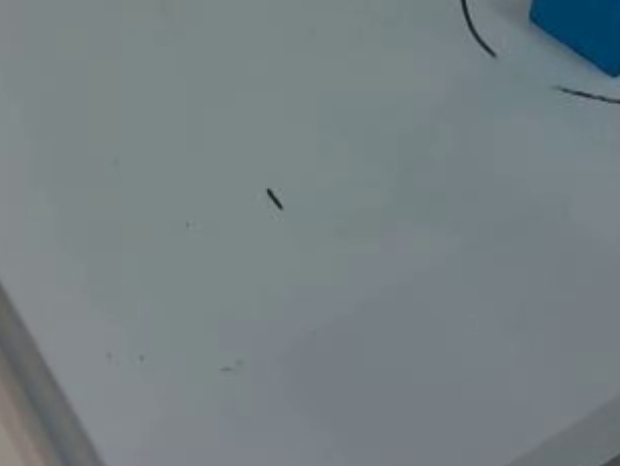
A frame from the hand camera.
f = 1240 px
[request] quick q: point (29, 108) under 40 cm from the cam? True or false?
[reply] false
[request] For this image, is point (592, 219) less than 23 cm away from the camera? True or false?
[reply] false
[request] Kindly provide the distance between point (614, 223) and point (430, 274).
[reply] approx. 8 cm
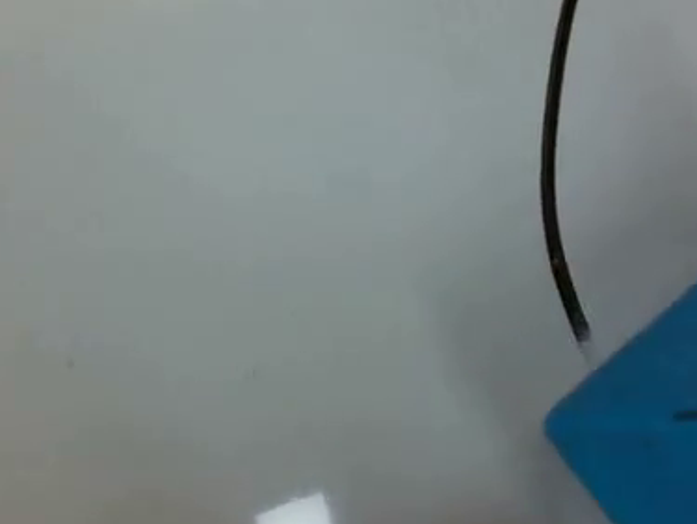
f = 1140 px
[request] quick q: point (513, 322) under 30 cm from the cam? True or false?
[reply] true
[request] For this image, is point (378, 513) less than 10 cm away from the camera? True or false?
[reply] false
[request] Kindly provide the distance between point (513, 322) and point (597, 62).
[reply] approx. 4 cm
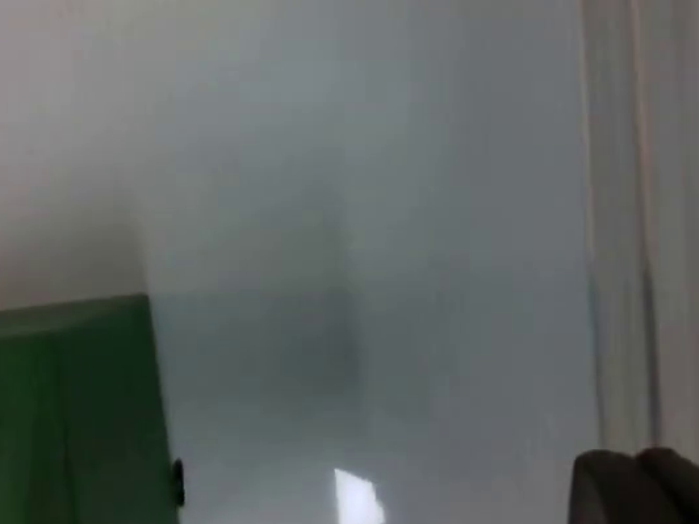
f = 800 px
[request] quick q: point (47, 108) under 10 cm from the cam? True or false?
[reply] false
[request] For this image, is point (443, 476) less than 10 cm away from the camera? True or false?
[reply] false
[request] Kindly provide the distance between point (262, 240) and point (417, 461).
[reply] approx. 5 cm
